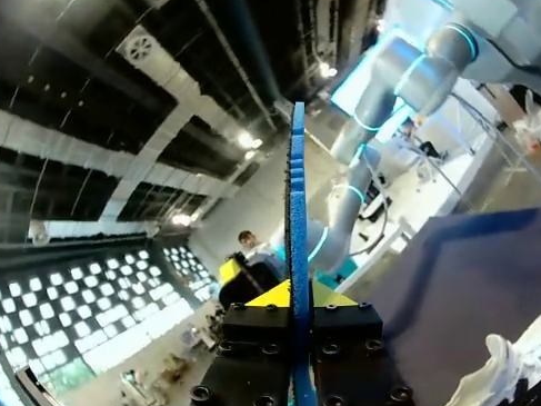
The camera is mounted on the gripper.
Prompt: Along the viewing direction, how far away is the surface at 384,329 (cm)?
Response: 59.3

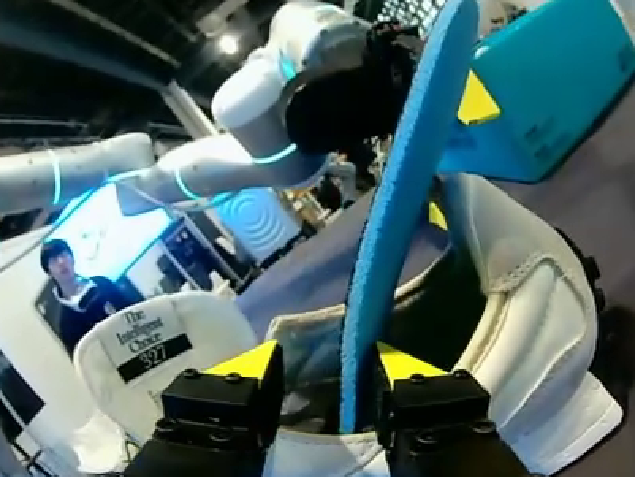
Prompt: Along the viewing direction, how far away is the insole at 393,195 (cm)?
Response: 9.4

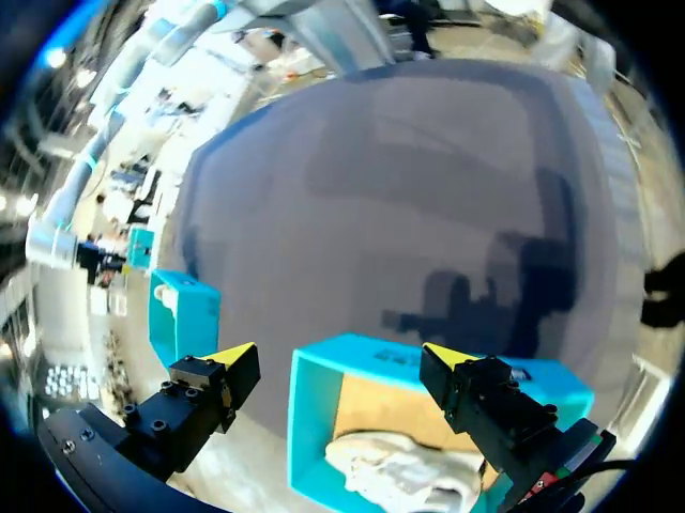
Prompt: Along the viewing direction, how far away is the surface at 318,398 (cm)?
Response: 30.3

